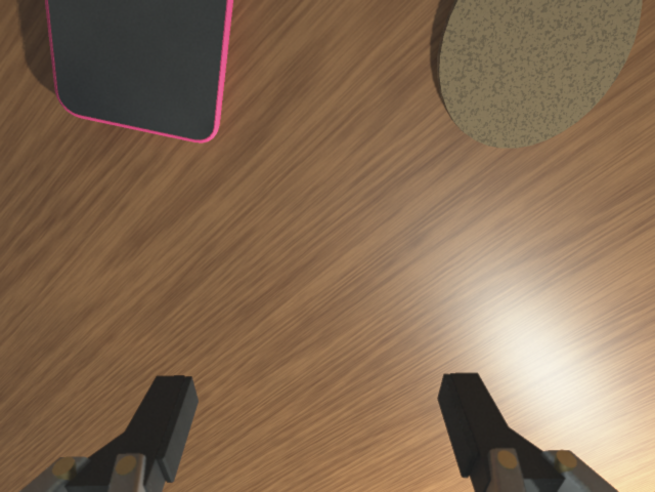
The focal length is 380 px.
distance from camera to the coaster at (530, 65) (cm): 19.5
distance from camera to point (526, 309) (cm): 30.2
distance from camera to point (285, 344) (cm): 29.6
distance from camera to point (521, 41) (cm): 18.9
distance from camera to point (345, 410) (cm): 35.3
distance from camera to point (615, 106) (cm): 21.6
